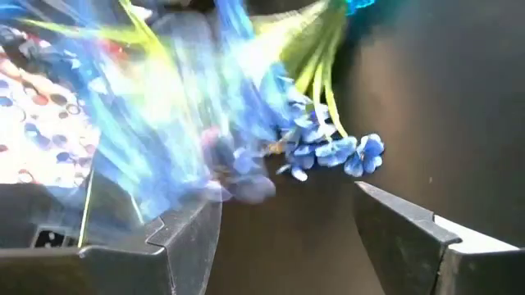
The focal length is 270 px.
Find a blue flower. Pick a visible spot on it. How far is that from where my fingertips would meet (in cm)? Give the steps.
Where the fingertips would meet: at (293, 192), depth ~ 10.9 cm
Blue flower: at (365, 160), depth ~ 22.5 cm
Ahead = object depth - fingertip depth = 22.5 - 10.9 = 11.6 cm
Right of the fingertips ~ 7.2 cm
Down from the fingertips ~ -0.8 cm
Distance = sqrt(ahead**2 + right**2 + down**2) = sqrt(11.6**2 + 7.2**2 + (-0.8)**2) = 13.7 cm
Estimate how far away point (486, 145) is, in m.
0.181
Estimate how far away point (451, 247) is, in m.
0.059
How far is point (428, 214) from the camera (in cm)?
7.6
